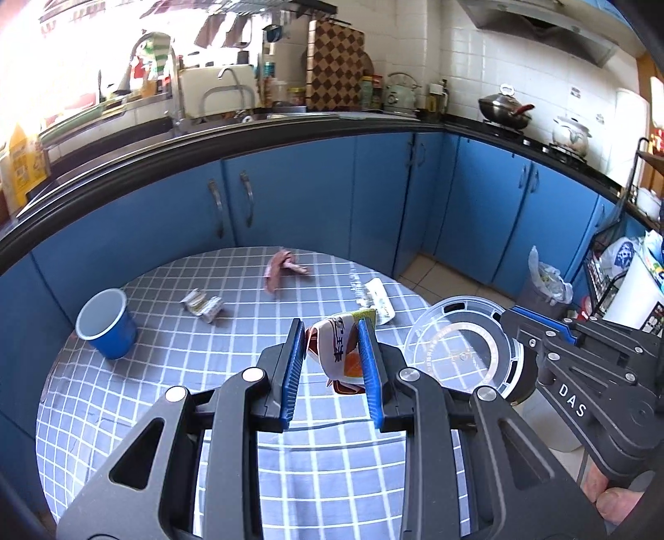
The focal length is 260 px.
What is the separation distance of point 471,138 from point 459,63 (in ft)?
2.585

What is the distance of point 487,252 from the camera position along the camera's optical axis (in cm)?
113.8

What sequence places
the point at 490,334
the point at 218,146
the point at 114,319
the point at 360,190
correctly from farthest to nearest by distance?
1. the point at 360,190
2. the point at 218,146
3. the point at 114,319
4. the point at 490,334

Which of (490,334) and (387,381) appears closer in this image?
(387,381)

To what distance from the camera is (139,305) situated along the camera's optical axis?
0.291m

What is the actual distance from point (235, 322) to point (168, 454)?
25.9 cm

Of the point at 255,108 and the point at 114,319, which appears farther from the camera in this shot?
the point at 255,108

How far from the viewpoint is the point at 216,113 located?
68.3 cm

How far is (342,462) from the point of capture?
16.7cm

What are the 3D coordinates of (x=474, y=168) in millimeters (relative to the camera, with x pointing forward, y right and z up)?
(1005, 673, 462)

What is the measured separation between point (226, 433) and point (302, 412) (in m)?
0.178

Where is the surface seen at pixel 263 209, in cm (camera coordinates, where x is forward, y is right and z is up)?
(49.9, -13.7, 11.6)

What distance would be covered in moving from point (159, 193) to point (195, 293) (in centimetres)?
17.5

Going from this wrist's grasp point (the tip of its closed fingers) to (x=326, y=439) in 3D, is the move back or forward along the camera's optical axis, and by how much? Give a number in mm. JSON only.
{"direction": "forward", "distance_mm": 54}

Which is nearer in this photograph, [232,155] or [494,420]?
[494,420]

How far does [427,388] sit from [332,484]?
163mm

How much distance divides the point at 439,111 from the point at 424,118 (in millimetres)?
165

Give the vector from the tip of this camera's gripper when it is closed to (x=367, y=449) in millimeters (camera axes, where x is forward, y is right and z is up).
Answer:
(46, 31, -120)

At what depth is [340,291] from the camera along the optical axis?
0.334 metres

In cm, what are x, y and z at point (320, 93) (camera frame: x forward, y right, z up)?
(88.1, -4.6, 71.7)

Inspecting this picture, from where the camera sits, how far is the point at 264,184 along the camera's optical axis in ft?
1.551

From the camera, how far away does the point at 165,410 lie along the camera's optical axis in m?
0.053

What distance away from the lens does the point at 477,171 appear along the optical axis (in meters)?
1.002

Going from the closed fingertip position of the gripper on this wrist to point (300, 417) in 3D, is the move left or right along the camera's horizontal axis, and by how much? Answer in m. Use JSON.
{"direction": "left", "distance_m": 0.027}

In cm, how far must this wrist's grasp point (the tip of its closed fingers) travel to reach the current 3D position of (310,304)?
18.6

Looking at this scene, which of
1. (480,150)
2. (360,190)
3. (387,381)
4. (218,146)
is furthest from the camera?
(480,150)

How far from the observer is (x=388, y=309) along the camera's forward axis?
0.966 ft
